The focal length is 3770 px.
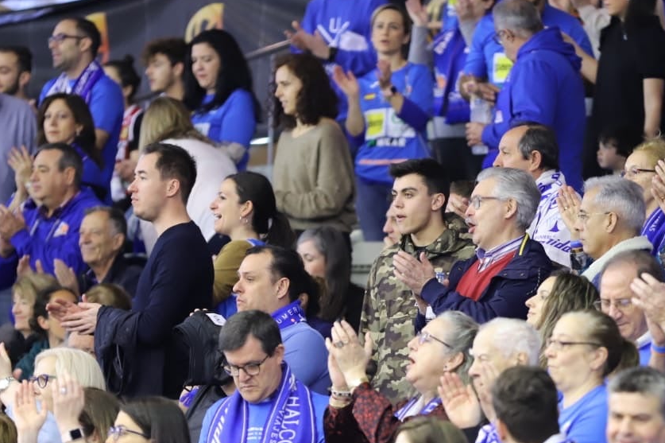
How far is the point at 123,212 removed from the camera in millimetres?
19860

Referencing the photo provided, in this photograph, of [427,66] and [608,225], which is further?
[427,66]

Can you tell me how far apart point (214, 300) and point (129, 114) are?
6.23 m

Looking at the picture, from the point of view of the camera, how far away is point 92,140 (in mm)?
20525

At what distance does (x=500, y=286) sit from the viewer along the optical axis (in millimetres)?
13956

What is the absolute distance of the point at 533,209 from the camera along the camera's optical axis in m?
14.5

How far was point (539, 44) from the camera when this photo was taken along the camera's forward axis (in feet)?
60.5

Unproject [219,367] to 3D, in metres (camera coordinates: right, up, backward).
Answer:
(-0.44, -0.57, -14.71)

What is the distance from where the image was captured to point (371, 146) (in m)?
20.7

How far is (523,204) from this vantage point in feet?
47.1

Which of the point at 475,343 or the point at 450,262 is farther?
the point at 450,262

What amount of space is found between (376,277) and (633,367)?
200 inches

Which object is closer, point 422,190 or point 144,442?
point 144,442

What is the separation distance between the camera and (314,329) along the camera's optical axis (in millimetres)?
14752

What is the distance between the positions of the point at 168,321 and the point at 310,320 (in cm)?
74

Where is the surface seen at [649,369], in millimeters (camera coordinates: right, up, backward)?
(821, -383, -9738)

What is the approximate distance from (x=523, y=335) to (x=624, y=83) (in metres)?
7.82

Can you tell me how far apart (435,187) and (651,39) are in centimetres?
415

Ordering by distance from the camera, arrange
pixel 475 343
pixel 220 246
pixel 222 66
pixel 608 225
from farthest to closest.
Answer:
pixel 222 66 > pixel 220 246 > pixel 608 225 > pixel 475 343

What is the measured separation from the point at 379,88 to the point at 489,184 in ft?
21.2

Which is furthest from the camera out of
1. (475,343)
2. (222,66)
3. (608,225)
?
(222,66)

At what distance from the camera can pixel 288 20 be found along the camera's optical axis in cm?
2520

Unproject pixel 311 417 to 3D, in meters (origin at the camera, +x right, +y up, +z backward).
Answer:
(-0.07, -0.68, -13.15)
